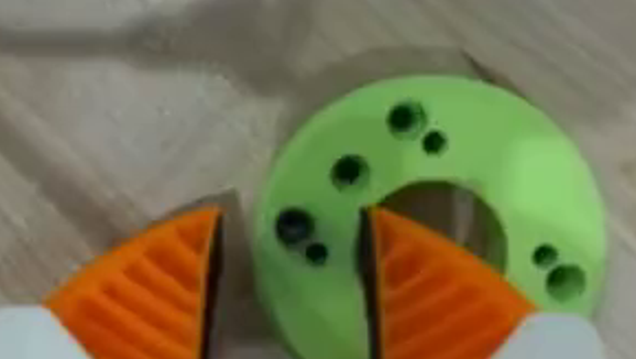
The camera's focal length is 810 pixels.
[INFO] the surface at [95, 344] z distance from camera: 157 mm
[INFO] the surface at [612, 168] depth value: 224 mm
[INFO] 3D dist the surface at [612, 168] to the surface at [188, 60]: 118 mm
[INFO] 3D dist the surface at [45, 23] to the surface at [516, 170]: 127 mm
